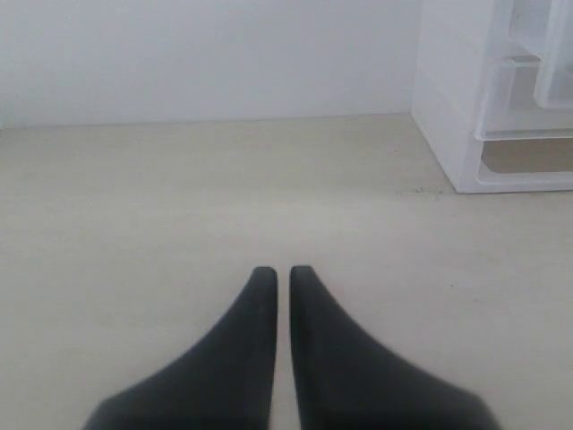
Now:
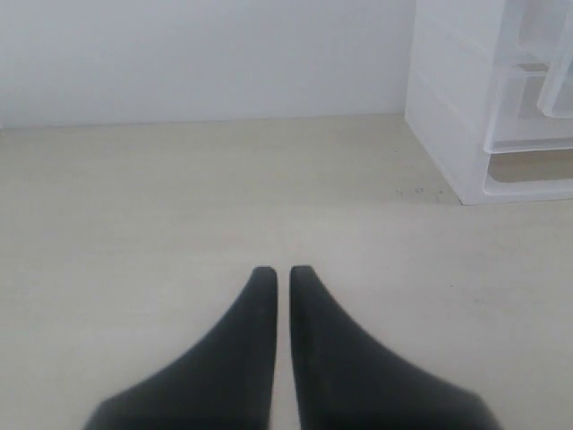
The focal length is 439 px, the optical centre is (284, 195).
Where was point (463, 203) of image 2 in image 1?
[458, 195]
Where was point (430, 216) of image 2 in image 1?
[426, 208]
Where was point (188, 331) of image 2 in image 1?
[192, 332]
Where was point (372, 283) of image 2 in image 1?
[372, 277]
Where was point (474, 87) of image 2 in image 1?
[465, 79]
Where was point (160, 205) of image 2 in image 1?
[158, 208]
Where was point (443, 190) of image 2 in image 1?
[439, 182]
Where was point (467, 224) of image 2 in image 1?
[464, 215]
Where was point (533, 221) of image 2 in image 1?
[528, 210]
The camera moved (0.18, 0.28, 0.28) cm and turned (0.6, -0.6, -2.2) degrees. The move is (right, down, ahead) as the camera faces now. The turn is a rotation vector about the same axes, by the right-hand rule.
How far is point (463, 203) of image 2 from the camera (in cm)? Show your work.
Same point in image 1: (458, 195)
Lens distortion: small
Corrected for the turn = (458, 195) rotated by (-0.6, 0.6, 2.2) degrees = (463, 206)
Disparity in y = 206 - 203 = 3 px, too small to triangulate
Depth ≈ 46.6 cm
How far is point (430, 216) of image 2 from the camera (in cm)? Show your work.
Same point in image 1: (426, 208)
Lens distortion: small
Corrected for the turn = (426, 208) rotated by (-0.6, 0.6, 2.2) degrees = (430, 218)
Disparity in y = 218 - 216 = 2 px, too small to triangulate
Depth ≈ 45.1 cm
